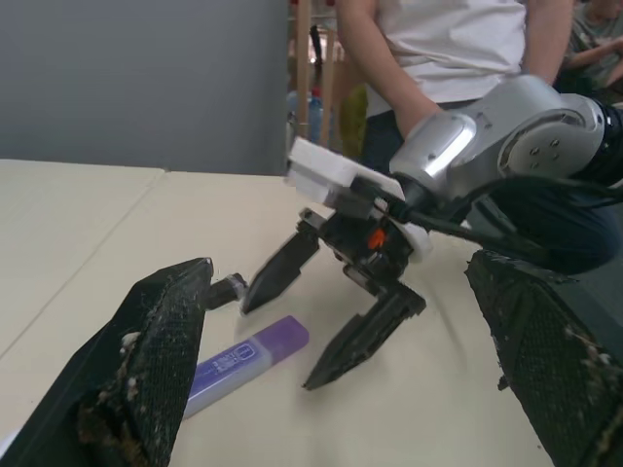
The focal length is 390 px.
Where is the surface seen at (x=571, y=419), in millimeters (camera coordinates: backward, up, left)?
(-65, -31, -45)

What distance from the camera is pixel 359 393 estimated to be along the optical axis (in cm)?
24.1

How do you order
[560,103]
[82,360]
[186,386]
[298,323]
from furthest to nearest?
[298,323], [560,103], [186,386], [82,360]

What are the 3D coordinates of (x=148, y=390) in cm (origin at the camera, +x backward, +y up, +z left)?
(-6.3, -2.6, 2.7)

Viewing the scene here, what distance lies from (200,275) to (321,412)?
172 millimetres

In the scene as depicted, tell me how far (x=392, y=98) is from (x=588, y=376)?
0.814 meters

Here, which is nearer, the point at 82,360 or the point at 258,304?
the point at 82,360

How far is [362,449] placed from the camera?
0.212m

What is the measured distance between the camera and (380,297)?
225 mm

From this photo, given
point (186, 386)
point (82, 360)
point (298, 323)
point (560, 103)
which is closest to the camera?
point (82, 360)

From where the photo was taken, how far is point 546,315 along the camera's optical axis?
0.230 ft

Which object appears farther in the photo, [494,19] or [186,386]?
[494,19]

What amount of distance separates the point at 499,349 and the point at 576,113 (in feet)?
0.668

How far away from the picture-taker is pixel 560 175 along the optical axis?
240 millimetres

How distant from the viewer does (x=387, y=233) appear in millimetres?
225

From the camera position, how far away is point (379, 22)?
0.838 metres

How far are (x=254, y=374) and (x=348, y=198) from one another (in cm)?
13.6

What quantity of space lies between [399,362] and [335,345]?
68 millimetres

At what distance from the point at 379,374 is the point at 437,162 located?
5.58 inches

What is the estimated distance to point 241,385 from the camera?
0.804 feet

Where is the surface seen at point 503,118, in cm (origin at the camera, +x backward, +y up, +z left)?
(-23.5, 7.3, -11.9)

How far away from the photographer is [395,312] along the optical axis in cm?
21.7
